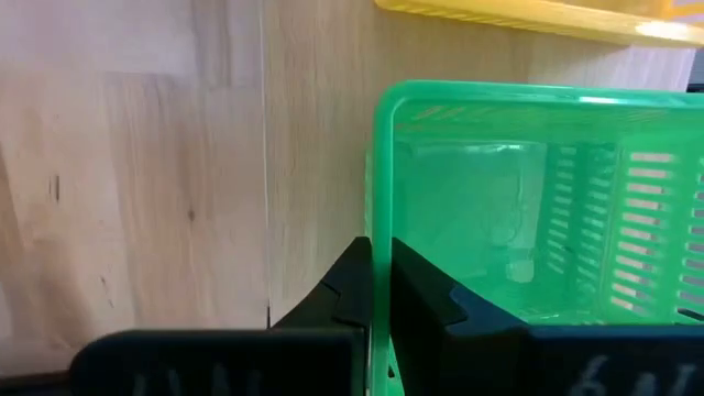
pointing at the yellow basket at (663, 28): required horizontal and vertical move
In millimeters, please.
Getting the TCP in line with the yellow basket at (663, 28) takes 137 millimeters right and 72 millimeters up.
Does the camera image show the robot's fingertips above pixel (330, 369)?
Yes.
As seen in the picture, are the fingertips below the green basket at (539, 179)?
Yes.
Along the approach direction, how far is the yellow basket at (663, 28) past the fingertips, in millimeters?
In the pointing direction, the distance still to close between the jaws and the yellow basket at (663, 28) is 92 millimeters.
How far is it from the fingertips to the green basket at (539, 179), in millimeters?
Measured from the fingertips, the green basket at (539, 179) is 145 millimeters away.
